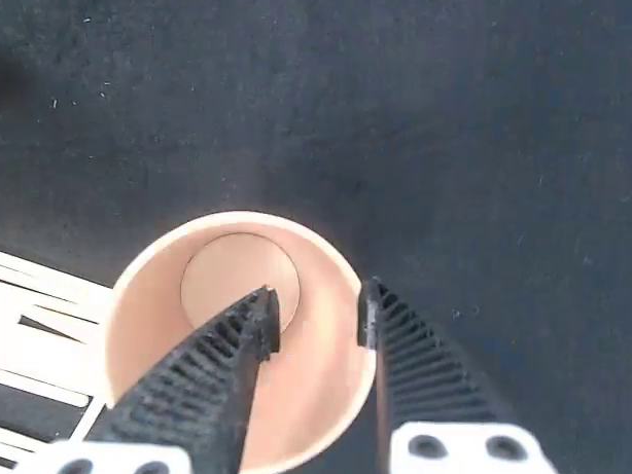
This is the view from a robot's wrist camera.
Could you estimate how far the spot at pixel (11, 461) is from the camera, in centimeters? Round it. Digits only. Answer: 23
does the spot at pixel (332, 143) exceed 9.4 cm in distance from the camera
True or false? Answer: true
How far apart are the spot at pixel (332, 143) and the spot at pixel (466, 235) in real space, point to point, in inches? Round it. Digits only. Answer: 3
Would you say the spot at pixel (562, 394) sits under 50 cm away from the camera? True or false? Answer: true
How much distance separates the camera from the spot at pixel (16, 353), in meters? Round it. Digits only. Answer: 0.23
